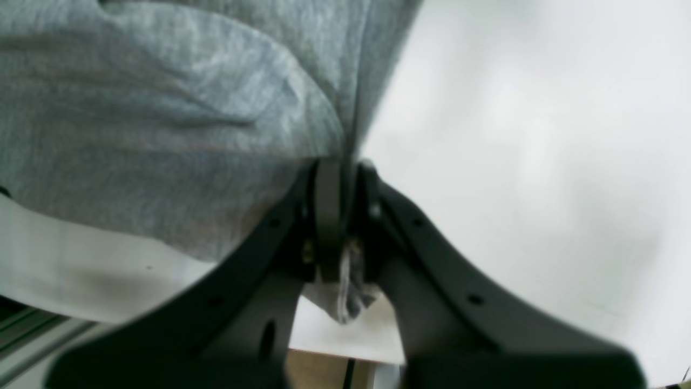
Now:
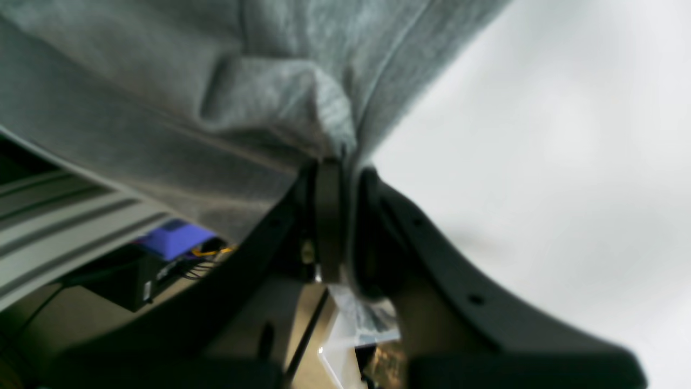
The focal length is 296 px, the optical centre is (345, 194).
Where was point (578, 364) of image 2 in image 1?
on the gripper
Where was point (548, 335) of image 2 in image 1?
on the gripper
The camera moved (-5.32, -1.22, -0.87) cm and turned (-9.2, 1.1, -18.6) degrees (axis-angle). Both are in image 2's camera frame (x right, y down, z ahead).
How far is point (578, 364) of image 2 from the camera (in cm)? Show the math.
In image 1: it moves with the camera, so can't triangulate
Depth ≈ 3.9 cm
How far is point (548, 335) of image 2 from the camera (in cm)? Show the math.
In image 1: it moves with the camera, so can't triangulate
Depth ≈ 5.0 cm
